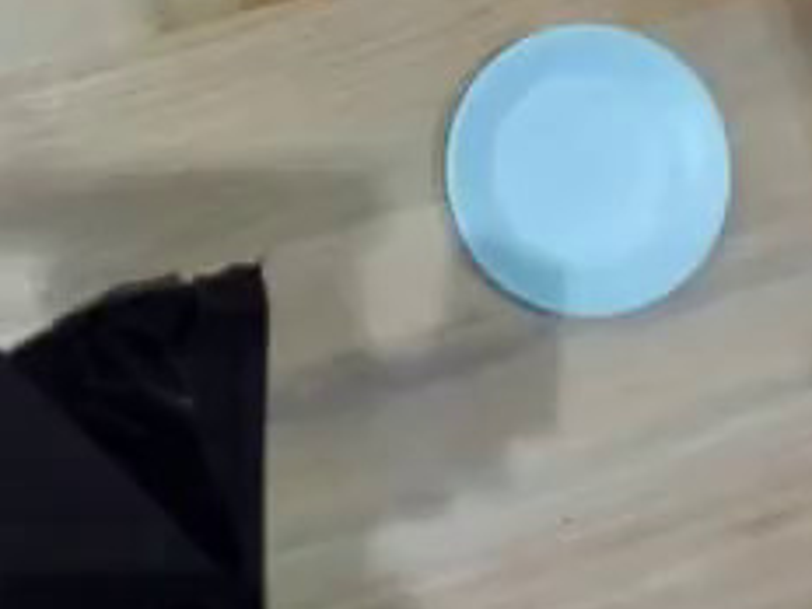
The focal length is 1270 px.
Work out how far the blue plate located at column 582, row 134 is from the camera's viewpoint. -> about 0.502 m
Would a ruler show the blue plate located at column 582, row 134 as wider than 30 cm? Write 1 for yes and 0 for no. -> 0
